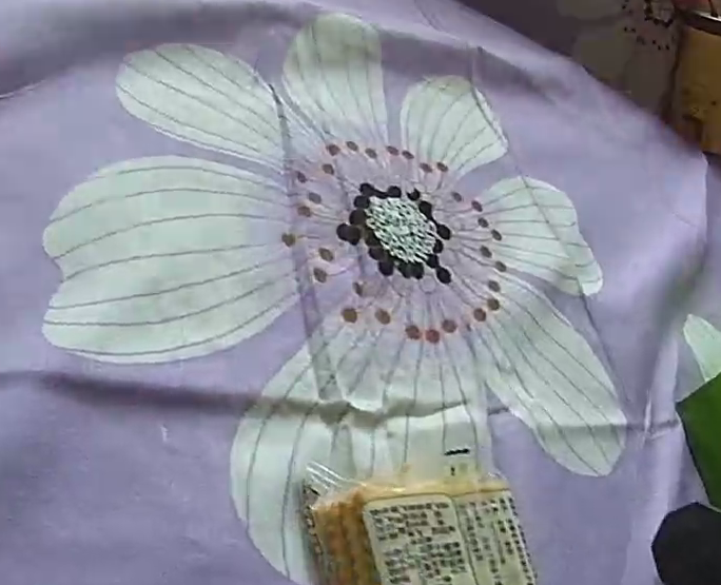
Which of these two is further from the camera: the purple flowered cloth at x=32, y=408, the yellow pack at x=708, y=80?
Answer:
the yellow pack
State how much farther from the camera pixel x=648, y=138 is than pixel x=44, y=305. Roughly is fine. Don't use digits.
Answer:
three hundred twenty-six millimetres
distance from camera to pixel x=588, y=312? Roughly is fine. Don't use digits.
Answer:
two hundred seventy-four millimetres
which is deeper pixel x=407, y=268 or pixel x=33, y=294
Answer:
pixel x=407, y=268
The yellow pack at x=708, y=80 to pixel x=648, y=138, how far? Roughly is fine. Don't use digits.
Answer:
one hundred sixty-one millimetres
